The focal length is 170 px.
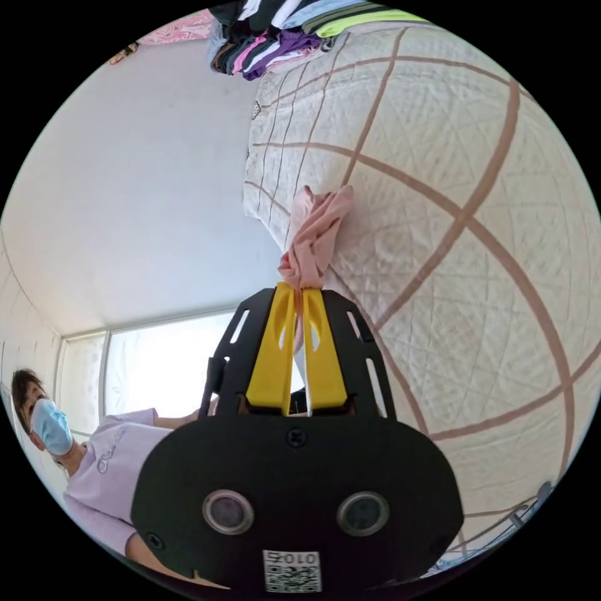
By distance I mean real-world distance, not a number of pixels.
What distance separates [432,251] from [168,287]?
48.16 inches

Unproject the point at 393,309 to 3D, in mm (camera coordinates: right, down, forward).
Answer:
(115, 4, 202)

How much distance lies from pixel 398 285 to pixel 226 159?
87.1 centimetres

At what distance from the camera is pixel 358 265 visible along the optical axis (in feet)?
0.80

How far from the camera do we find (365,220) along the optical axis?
0.21 metres

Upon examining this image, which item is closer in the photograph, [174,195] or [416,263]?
[416,263]

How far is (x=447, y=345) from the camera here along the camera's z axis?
0.14 m

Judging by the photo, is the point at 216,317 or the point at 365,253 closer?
the point at 365,253

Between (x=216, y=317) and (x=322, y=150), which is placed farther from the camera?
(x=216, y=317)

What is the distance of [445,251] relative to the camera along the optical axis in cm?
12.6

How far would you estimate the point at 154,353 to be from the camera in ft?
3.08

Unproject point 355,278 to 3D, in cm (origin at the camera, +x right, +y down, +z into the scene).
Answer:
(8.1, -4.1, 25.4)

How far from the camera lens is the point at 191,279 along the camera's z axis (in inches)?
37.20

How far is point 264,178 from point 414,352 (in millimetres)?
711

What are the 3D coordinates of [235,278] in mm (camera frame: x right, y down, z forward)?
(-427, -182, 1083)

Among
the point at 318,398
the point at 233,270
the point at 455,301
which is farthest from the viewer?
the point at 233,270

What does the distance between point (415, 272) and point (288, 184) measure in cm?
38.9

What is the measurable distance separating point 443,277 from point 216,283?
114.0cm

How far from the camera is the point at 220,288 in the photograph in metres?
1.08

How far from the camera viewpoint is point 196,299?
105.6cm

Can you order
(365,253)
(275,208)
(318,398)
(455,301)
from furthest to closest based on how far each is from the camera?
1. (275,208)
2. (365,253)
3. (455,301)
4. (318,398)

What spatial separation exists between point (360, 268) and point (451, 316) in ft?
0.46

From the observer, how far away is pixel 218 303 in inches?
45.77
